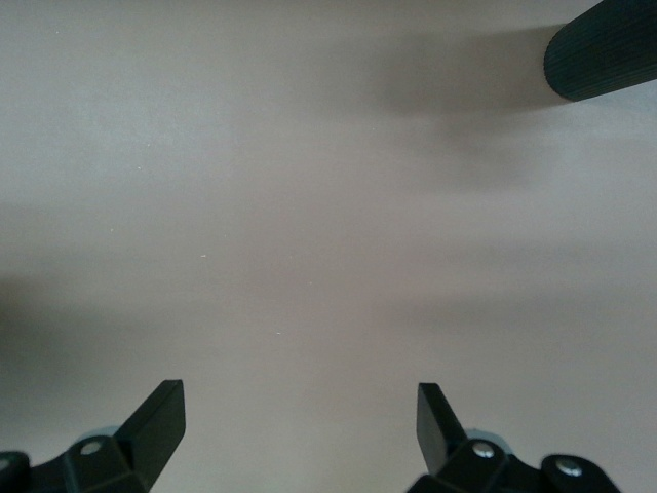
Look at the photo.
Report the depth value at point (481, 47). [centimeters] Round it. 50
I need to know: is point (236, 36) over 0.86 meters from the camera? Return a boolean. false
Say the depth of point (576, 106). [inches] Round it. 20
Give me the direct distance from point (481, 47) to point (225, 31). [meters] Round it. 0.32
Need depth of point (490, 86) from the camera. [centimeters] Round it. 50
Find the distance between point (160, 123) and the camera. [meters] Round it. 0.52
